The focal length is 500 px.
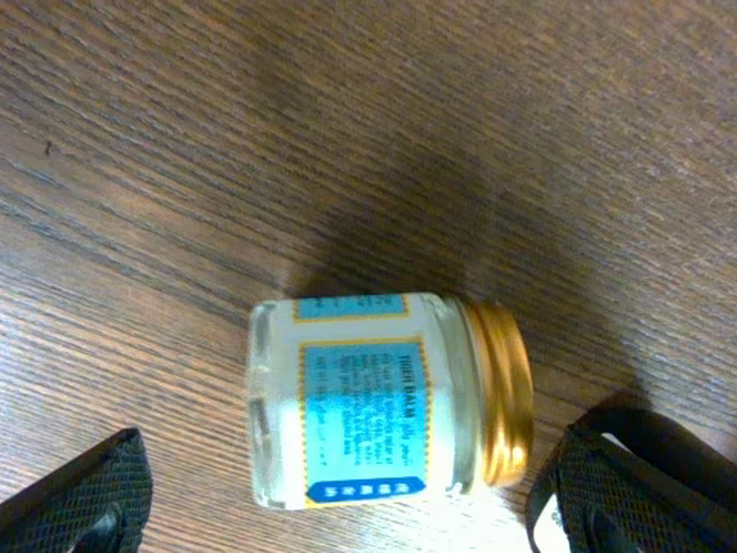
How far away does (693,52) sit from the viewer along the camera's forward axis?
0.118 metres

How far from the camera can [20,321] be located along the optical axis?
0.371ft

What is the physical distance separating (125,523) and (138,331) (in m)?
0.045

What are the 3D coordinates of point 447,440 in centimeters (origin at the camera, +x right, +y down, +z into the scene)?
(1.4, 2.9, 9.0)

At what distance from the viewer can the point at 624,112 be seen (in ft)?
0.390

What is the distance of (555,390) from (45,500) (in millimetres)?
116

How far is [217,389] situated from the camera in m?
0.123

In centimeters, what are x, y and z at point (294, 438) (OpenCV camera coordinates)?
(-1.3, 2.8, 8.6)

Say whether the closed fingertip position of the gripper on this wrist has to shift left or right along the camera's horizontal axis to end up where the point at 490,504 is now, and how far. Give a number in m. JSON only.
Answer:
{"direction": "right", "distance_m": 0.037}

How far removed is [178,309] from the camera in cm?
11.7

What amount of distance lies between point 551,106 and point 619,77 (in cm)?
1.7

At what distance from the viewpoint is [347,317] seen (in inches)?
3.89

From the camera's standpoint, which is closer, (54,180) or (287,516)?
(54,180)

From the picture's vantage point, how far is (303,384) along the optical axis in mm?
88

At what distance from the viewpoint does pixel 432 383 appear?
3.54 inches

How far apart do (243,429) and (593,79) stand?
12.0cm

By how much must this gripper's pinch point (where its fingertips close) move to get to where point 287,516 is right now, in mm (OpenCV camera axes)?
(-19, 31, 38)

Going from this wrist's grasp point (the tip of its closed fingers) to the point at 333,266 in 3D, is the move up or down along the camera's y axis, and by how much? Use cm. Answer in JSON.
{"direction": "up", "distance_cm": 3.6}

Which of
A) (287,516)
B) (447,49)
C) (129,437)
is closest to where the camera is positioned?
(129,437)

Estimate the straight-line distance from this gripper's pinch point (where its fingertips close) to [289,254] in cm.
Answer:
4.8

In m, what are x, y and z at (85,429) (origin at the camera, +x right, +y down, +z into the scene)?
(-0.070, 0.038, 0.121)

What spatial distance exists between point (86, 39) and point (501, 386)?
0.109 metres

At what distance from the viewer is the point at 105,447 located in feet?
0.271

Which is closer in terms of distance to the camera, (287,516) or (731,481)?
(731,481)

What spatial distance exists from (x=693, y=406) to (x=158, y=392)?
0.474ft

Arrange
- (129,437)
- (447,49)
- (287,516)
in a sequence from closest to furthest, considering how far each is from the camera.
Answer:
(129,437) < (447,49) < (287,516)
